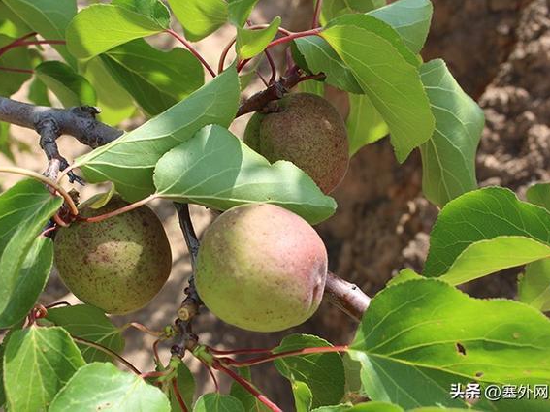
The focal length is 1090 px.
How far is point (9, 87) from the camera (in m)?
0.55
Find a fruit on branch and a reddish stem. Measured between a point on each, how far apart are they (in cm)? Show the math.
Fruit on branch: at (261, 268), depth ≈ 34.1 cm
Reddish stem: at (282, 356), depth ≈ 37.5 cm
Gap across the image ≈ 3.3 cm
Depth gap = 37.5 − 34.1 = 3.4 cm
Distance = √(gap across the image² + depth gap²) = √(3.3² + 3.4²) = 4.7 cm
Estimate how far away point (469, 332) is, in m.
0.34
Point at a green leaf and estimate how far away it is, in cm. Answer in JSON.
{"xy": [236, 177], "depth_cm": 36.3}
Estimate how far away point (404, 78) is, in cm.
38.1
